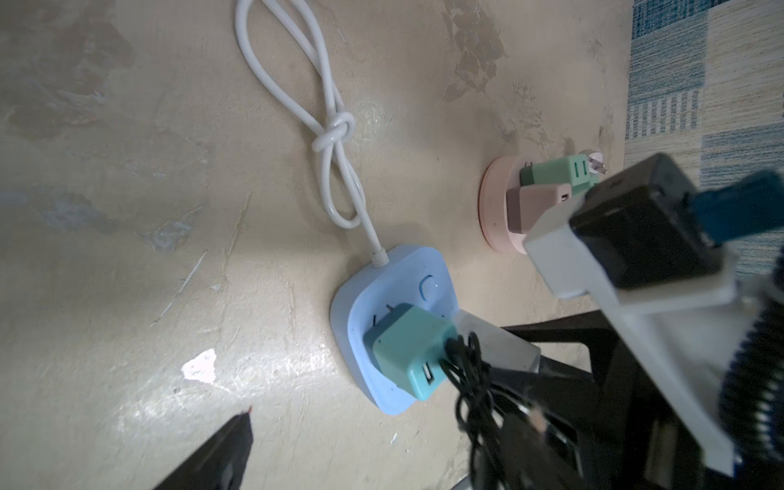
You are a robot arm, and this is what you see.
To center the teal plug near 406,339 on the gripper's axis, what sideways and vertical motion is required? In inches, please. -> Right: 0.7 inches, then down: 1.4 inches.
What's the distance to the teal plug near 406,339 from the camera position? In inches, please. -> Approximately 6.4 inches.
